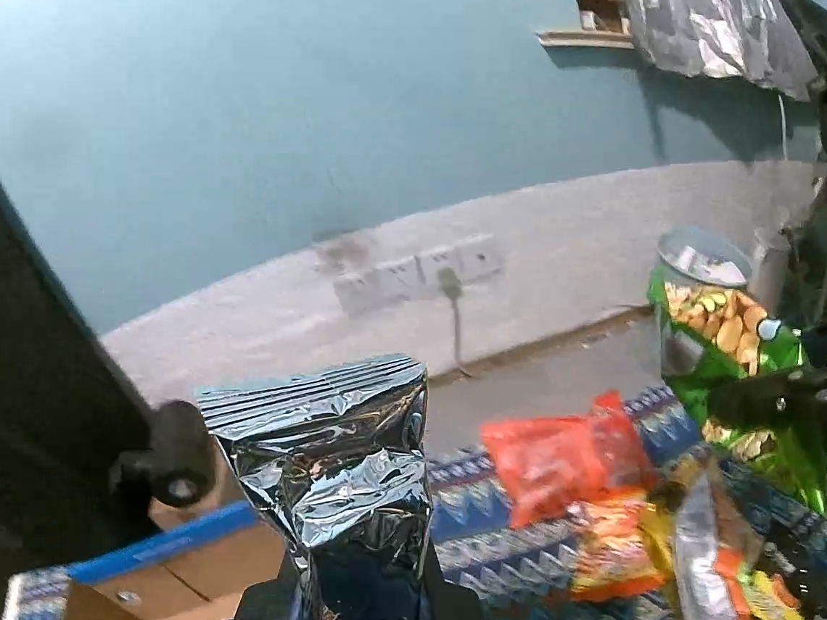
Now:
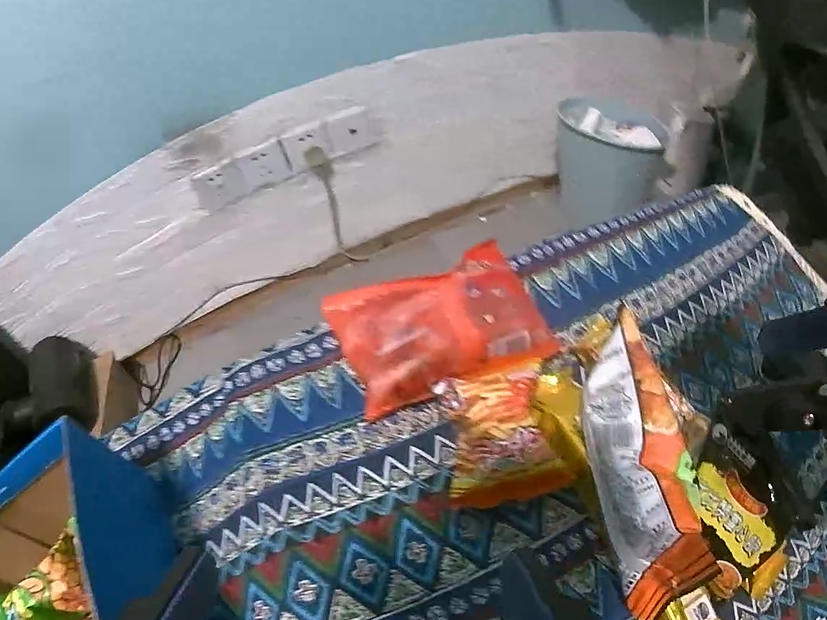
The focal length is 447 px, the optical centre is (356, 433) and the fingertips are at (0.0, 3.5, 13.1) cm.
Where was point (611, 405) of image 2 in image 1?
[695, 528]
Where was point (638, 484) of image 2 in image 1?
[710, 583]
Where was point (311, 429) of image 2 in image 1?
[467, 531]
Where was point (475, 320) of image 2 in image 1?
[600, 456]
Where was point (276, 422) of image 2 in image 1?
[440, 522]
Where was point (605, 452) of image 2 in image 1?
[688, 561]
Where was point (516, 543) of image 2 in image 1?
out of view
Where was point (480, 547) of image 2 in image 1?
out of view
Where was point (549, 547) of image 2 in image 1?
out of view
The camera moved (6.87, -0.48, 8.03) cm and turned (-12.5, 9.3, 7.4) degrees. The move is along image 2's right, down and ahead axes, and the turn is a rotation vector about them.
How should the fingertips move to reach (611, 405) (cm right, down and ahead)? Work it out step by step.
Same point in image 1: (695, 528)
Lens distortion: too large to triangulate
Estimated depth ≈ 21.4 cm
Right of the camera ≈ 13.8 cm
Down from the camera ≈ -1.5 cm
From the fingertips = (right, down, depth) - fingertips = (13.8, -1.5, 21.4) - (0.0, 3.5, 13.1) = (13.8, -5.0, 8.3) cm
If I closed now, would that point be between the fingertips? no
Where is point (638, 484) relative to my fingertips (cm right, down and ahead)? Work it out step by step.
Same point in image 1: (710, 583)
Lens distortion: too large to triangulate
Estimated depth ≈ 17.5 cm
Right of the camera ≈ 12.9 cm
Down from the camera ≈ 2.3 cm
From the fingertips = (right, down, depth) - fingertips = (12.9, 2.3, 17.5) - (0.0, 3.5, 13.1) = (12.9, -1.2, 4.4) cm
If I closed now, would that point be between the fingertips? no
